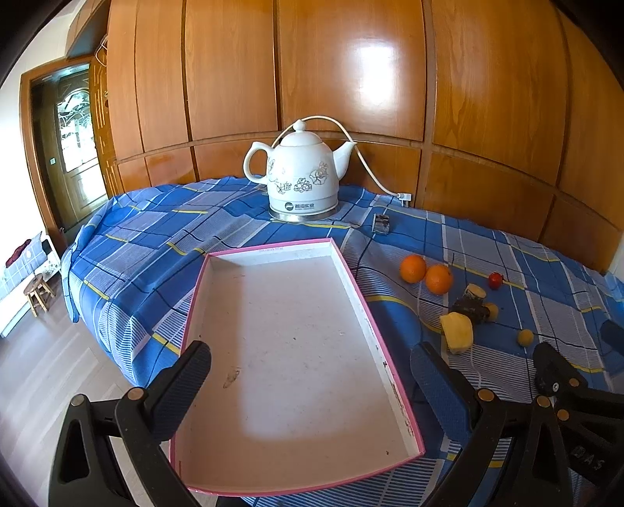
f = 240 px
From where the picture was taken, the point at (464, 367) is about 20 cm away.
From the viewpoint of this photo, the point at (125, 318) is 26 cm away.
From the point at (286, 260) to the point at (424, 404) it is 27 cm.
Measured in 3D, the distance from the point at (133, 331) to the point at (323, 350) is 23 cm.
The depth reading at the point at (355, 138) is 52 cm.
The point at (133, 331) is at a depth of 23 cm.
